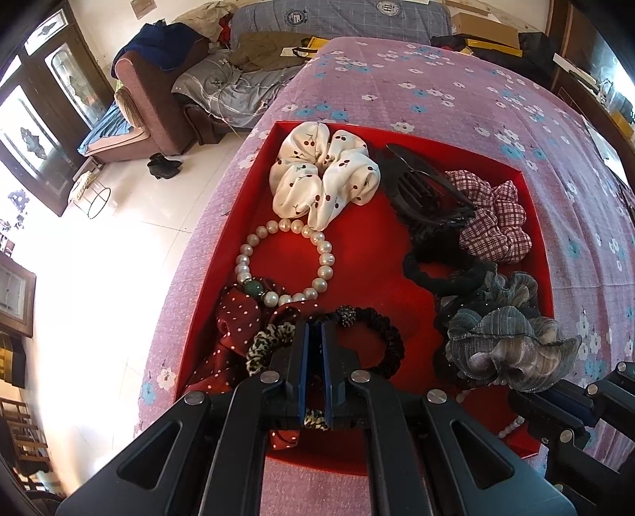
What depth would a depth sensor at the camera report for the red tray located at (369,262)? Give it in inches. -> 6.4 inches
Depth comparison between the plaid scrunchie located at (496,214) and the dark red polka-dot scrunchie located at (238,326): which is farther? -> the plaid scrunchie
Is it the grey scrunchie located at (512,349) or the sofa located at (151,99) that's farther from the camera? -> the sofa
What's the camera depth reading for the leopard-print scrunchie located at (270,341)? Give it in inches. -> 4.6 inches
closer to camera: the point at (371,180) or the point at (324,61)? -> the point at (371,180)
